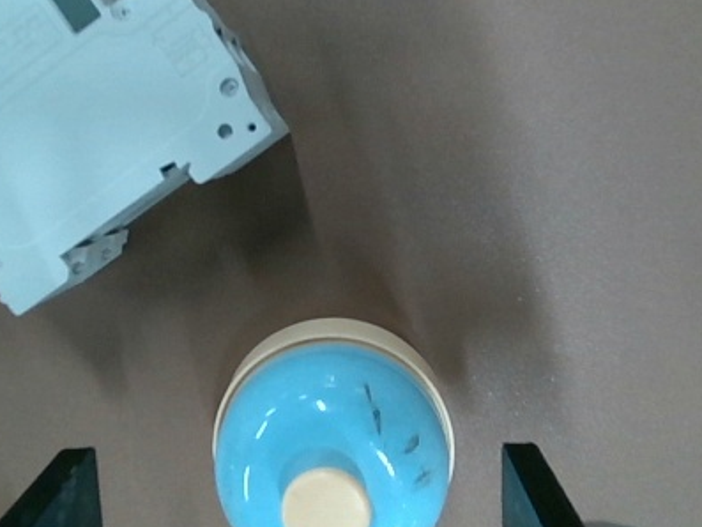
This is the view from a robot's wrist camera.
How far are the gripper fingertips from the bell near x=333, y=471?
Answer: 15 mm
